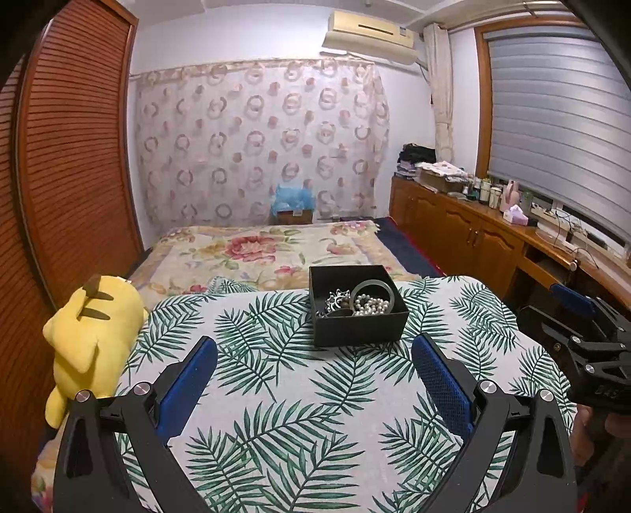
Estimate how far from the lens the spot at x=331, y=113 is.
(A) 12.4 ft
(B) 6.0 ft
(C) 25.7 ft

(B) 6.0 ft

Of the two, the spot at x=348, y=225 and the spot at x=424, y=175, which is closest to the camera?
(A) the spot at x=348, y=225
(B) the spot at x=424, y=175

(A) the spot at x=348, y=225

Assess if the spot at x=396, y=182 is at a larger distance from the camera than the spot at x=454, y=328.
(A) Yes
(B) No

(A) Yes

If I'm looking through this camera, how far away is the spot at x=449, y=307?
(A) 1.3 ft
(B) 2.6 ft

(A) 1.3 ft

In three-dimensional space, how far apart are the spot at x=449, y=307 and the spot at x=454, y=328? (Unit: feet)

0.2 ft

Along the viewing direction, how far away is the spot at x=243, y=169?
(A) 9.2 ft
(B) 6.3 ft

(B) 6.3 ft

